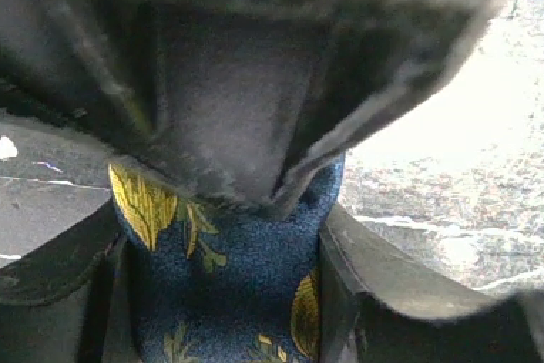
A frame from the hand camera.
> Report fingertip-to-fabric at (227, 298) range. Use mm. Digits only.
49
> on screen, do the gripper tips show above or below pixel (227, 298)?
above
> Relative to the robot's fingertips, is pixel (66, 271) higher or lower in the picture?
lower
